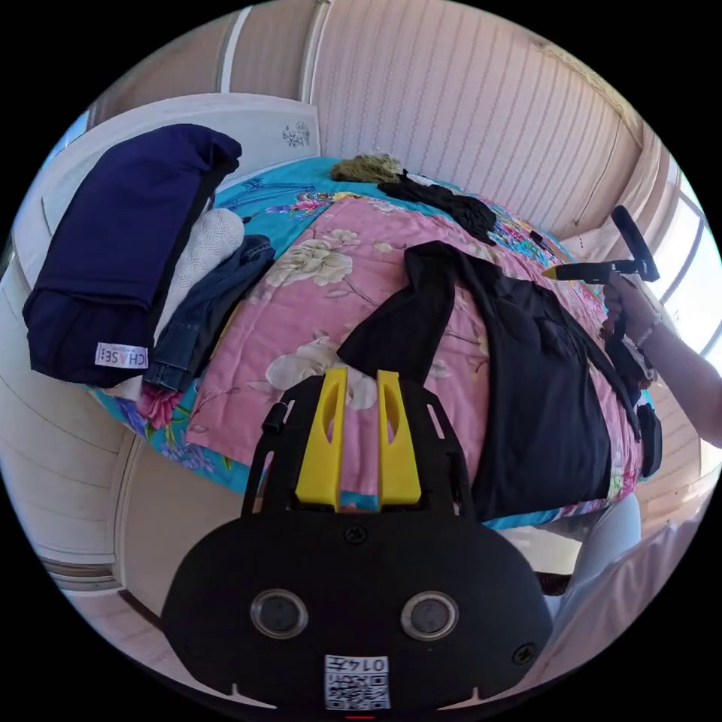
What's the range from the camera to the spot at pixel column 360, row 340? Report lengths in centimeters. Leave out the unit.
29.8
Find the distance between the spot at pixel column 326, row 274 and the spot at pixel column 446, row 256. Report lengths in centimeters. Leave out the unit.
27.8
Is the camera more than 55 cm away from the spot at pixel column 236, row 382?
Nope.
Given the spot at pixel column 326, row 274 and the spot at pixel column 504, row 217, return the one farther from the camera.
spot at pixel column 504, row 217
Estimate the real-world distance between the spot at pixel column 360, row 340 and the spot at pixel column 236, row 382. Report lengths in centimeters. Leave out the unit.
18.1
